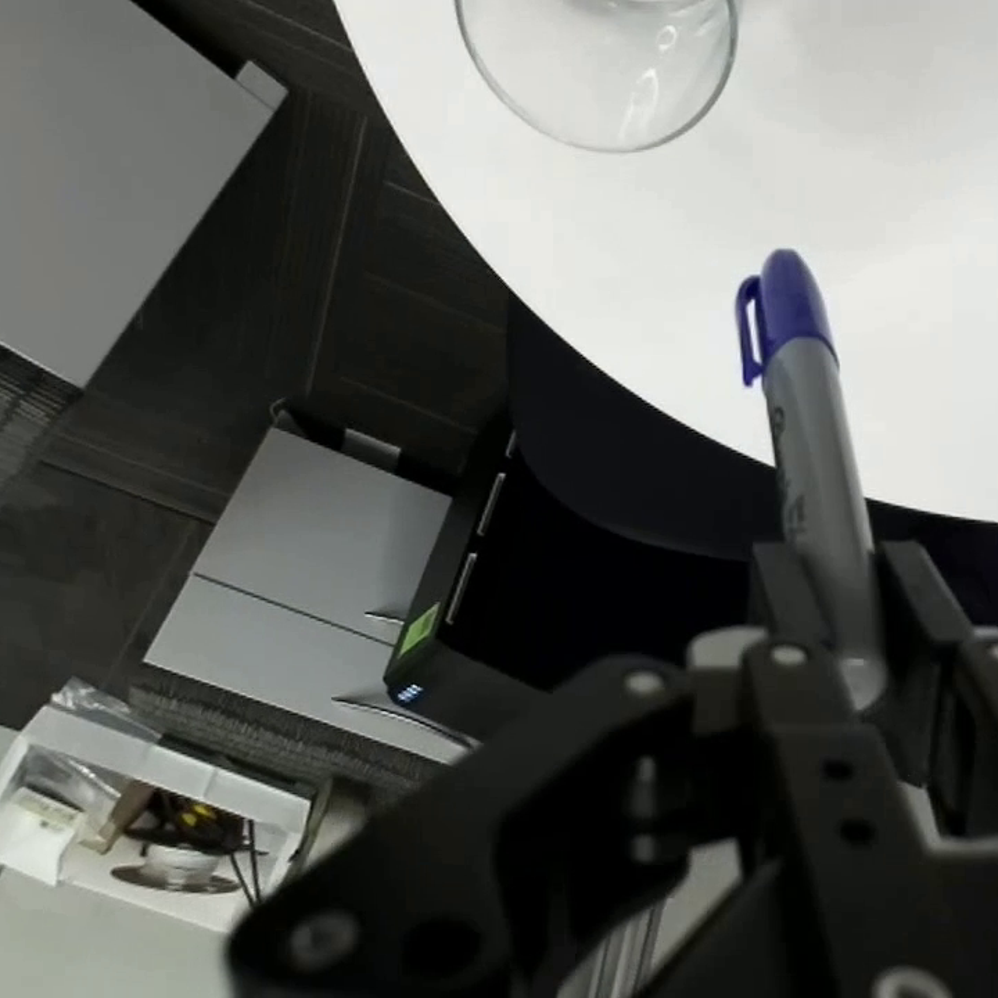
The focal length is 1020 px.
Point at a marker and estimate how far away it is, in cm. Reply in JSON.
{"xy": [786, 355], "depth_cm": 20.3}
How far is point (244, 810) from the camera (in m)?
1.69
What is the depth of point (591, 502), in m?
1.21
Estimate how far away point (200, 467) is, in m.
2.28
